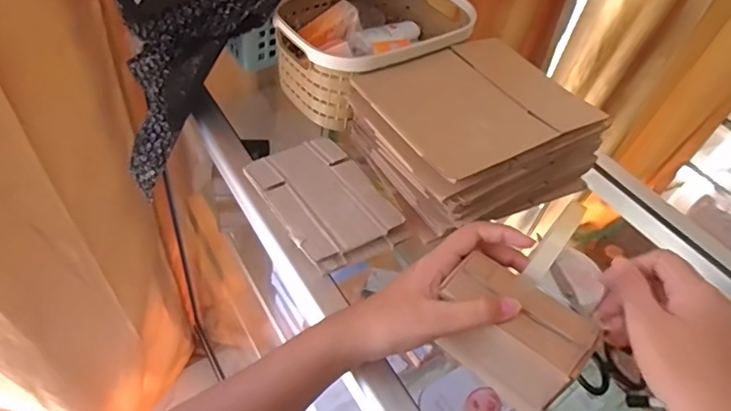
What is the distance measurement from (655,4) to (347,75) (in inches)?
33.02

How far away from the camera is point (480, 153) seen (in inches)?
18.06

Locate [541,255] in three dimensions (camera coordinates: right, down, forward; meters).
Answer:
(0.127, 0.036, 0.387)

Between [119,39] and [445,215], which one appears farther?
[119,39]

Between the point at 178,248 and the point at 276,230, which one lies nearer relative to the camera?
the point at 276,230

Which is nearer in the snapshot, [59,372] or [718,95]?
[59,372]

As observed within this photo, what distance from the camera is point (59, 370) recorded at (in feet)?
3.182

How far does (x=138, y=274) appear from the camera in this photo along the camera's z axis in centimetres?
104.7

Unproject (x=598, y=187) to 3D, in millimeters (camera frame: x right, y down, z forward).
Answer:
(249, -20, 576)

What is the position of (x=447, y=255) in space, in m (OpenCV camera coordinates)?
(0.060, 0.036, 0.388)

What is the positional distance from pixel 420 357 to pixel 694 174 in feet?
5.748

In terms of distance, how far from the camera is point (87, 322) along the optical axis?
0.964 m

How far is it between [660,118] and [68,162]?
4.753 feet

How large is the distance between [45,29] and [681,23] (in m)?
1.187

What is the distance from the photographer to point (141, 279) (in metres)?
1.066

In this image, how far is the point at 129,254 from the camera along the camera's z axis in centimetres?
99.1

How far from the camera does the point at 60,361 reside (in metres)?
0.961

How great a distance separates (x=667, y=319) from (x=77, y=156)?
79.5 cm

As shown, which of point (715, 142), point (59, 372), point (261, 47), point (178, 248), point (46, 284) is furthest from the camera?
point (715, 142)

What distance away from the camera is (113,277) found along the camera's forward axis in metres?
0.999

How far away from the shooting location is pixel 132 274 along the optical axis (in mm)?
1032

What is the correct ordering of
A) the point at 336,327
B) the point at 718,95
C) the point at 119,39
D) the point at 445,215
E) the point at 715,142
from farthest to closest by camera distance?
1. the point at 715,142
2. the point at 718,95
3. the point at 119,39
4. the point at 445,215
5. the point at 336,327

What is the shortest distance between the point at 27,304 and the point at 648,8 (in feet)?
4.223
